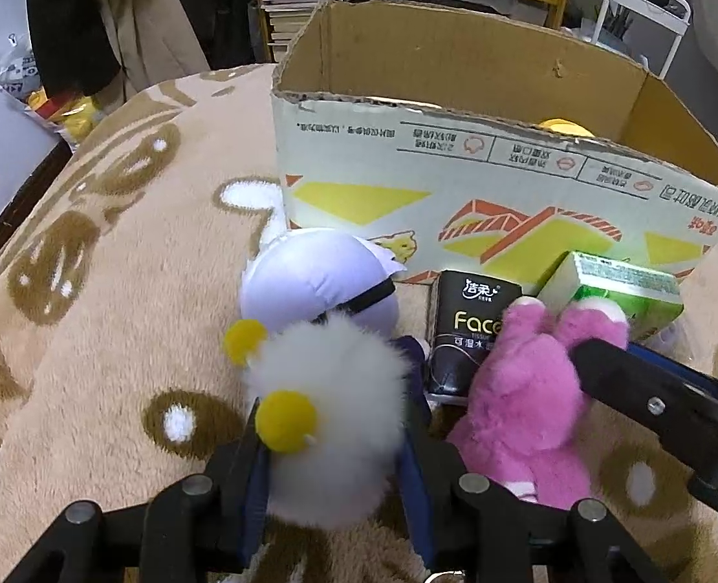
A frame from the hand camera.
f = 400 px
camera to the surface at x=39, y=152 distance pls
About 81 cm.
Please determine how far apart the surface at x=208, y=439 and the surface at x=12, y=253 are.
About 27 cm.
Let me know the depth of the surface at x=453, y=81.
About 25 cm.
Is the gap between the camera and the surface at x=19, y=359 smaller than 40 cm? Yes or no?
Yes.
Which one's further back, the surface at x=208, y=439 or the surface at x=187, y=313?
The surface at x=187, y=313.
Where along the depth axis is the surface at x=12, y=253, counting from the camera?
About 26 cm.
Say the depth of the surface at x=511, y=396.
About 13 cm.
